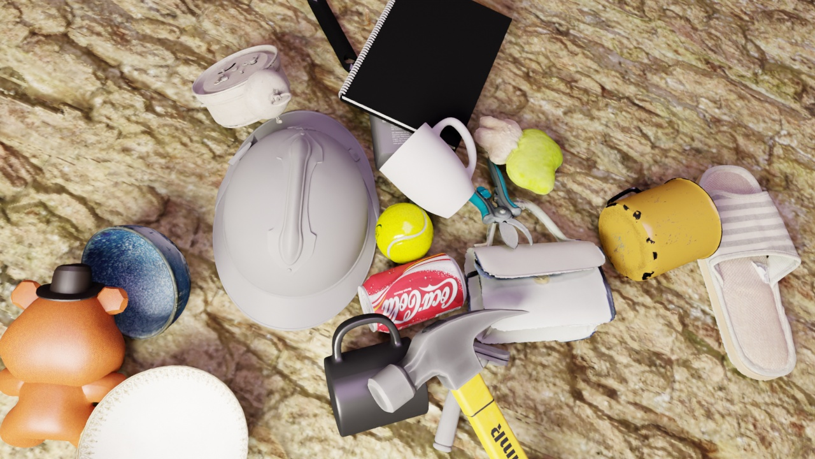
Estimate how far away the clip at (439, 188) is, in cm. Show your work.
Edge pixels: (408, 196), (469, 196)
Actual size ≈ 7.2 cm
Size in pixels = 469 - 408 = 61 px
Focal length ≈ 580 px
Depth = focal length · actual size / size in pixels = 580 · 7.2 / 61 = 68.5 cm
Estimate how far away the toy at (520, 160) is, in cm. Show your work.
Edge pixels: (474, 133), (559, 166)
Actual size ≈ 11.2 cm
Size in pixels = √((559 - 474)² + (166 - 133)²) = 91 px
Depth = focal length · actual size / size in pixels = 580 · 11.2 / 91 = 71.4 cm
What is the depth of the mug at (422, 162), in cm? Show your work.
Edge pixels: (468, 130), (405, 195)
Actual size ≈ 9.9 cm
Size in pixels = √((468 - 405)² + (195 - 130)²) = 91 px
Depth = focal length · actual size / size in pixels = 580 · 9.9 / 91 = 63.1 cm
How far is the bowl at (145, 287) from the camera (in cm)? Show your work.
Edge pixels: (107, 227), (164, 331)
Actual size ≈ 11.8 cm
Size in pixels = √((164 - 107)² + (331 - 227)²) = 119 px
Depth = focal length · actual size / size in pixels = 580 · 11.8 / 119 = 57.5 cm
